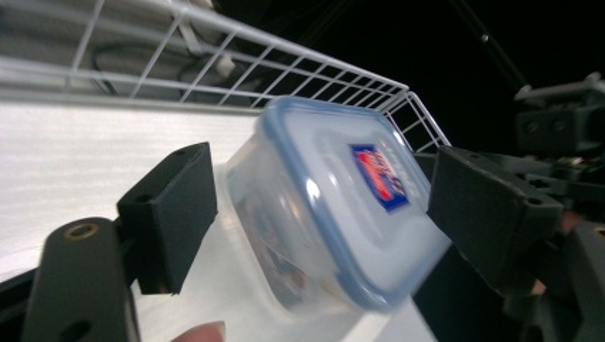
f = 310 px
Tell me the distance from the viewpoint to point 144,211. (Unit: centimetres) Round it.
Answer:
7
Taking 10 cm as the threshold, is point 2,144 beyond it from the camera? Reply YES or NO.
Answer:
YES.
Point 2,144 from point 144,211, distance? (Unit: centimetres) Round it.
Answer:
27
